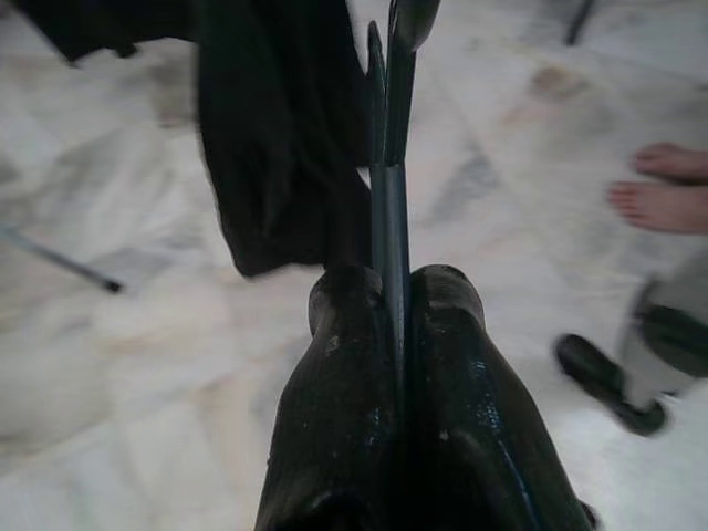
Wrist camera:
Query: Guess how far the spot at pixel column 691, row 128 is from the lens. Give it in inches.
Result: 35.8 inches
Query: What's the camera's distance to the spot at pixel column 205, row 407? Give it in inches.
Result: 33.0 inches
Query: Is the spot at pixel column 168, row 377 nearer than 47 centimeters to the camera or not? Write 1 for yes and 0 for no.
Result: 0
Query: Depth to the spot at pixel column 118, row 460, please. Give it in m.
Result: 0.833 meters
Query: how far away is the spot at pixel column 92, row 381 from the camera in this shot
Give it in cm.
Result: 87.5 centimeters
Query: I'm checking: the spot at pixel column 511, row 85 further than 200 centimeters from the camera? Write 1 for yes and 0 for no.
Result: 0
